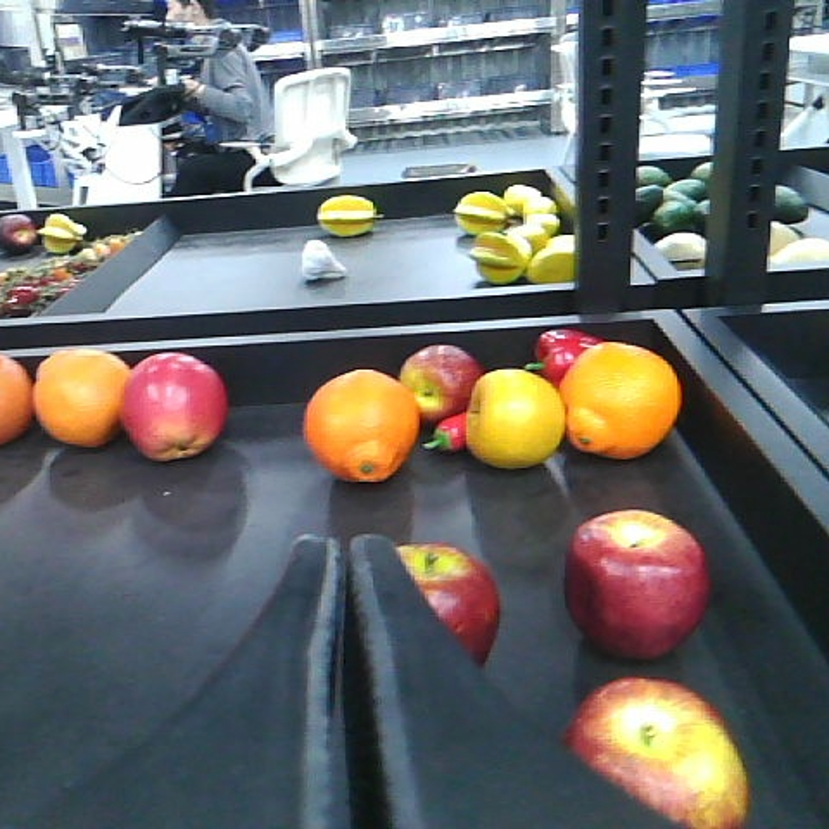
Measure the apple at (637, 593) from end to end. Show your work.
Real size ≈ 8.4 cm
Opposite edges: (637, 510), (637, 658)
Size in the image = 658 − 510 = 148 px
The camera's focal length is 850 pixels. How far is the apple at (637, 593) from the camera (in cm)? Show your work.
Depth = focal length × real size ÷ size in the image = 850 × 8.4 ÷ 148 = 48.2 cm
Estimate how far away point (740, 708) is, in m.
0.455
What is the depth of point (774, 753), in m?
0.426
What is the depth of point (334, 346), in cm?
86.4
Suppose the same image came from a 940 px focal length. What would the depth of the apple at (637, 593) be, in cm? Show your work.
Depth = focal length × real size ÷ size in the image = 940 × 8.4 ÷ 148 = 53.4 cm
